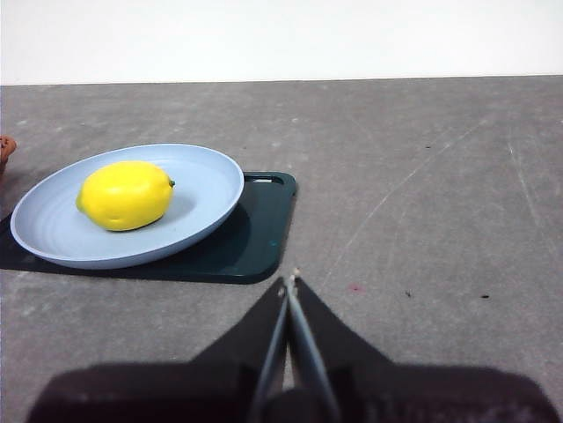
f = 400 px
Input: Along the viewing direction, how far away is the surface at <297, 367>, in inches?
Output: Maybe 4.3 inches.
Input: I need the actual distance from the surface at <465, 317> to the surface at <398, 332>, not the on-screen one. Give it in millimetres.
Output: I'd say 48 millimetres.
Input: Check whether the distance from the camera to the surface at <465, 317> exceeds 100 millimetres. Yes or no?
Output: yes
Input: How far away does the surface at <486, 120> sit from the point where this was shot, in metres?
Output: Estimated at 0.544 metres.
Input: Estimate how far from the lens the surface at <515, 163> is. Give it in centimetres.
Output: About 43.9 centimetres.
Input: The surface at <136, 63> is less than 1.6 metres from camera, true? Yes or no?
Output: yes
